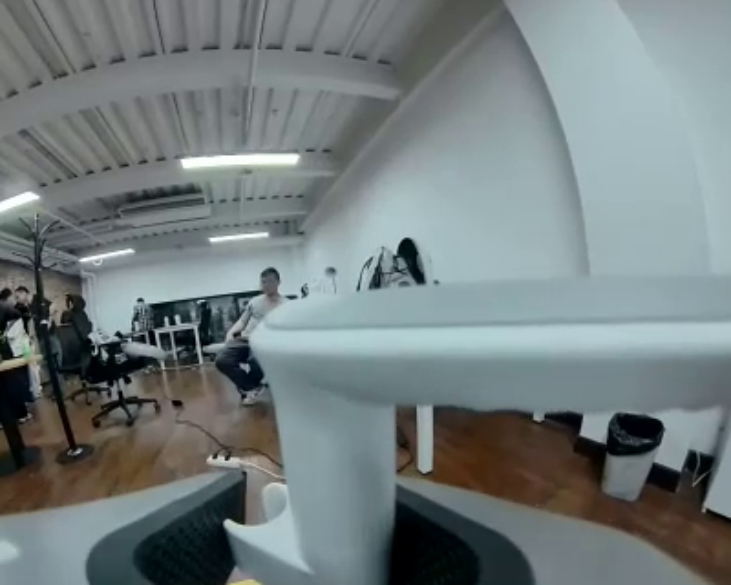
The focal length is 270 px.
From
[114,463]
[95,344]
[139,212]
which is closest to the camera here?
[114,463]

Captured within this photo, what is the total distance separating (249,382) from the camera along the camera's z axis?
2188 mm

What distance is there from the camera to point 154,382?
301.4cm

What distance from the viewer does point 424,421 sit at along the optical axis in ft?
3.821

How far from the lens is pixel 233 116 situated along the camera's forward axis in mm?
2617

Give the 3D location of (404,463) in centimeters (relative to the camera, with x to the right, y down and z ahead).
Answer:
(23.1, 85.8, 125.5)

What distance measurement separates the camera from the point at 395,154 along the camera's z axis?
280.0cm

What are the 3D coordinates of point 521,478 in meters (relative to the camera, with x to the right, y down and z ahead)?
(0.749, 0.797, 1.036)

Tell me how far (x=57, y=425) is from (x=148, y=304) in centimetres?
319.8

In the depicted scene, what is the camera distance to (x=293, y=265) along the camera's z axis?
5.302 meters

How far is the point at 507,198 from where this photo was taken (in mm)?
1771

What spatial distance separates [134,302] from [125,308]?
221 mm

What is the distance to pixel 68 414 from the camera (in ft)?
5.702

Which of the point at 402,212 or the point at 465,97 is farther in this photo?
the point at 402,212

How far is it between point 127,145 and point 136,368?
262.2cm

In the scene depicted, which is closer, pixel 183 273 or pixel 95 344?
pixel 95 344

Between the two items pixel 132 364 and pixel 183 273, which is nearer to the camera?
pixel 132 364

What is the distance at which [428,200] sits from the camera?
247.7 centimetres

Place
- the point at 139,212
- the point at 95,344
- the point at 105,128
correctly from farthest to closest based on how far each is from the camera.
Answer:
the point at 139,212, the point at 105,128, the point at 95,344

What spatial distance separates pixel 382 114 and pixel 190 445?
342.3cm

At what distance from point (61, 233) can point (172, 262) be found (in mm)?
2172

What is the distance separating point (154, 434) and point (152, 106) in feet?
10.086

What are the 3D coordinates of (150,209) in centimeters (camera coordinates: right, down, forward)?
(-325.0, -143.8, 348.7)
